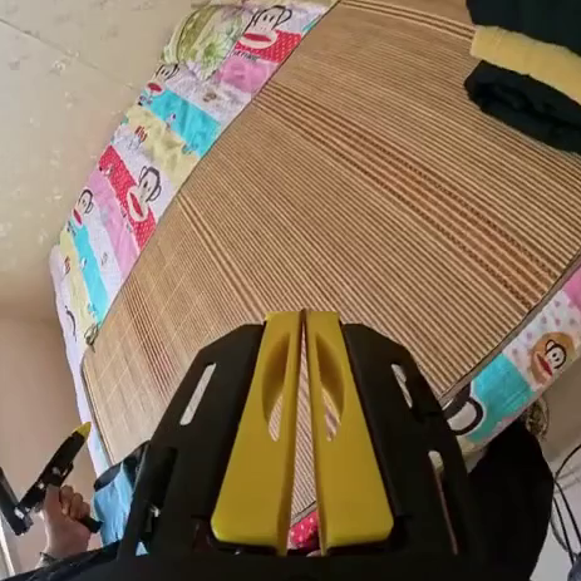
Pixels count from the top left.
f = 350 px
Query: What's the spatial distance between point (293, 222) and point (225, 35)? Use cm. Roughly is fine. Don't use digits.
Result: Ninety centimetres
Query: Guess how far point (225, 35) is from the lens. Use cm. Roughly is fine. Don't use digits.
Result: One hundred nine centimetres
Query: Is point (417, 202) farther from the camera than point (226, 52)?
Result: No
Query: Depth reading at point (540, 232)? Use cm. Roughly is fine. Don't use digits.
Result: Forty-four centimetres
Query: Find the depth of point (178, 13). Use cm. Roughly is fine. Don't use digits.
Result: One hundred twenty-eight centimetres
